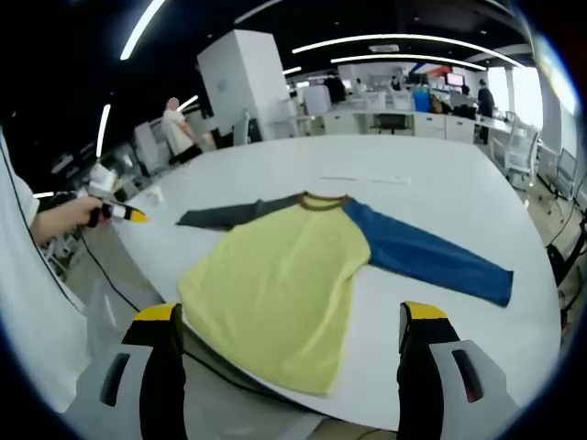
distance camera to the surface at [215, 179] - 93.7 cm
the surface at [279, 332] ↔ the yellow-bodied long-sleeved shirt located at [285, 293] distance - 7.0 cm
d(the white pillar located at [240, 81], the surface at [215, 179]) - 248.5 cm
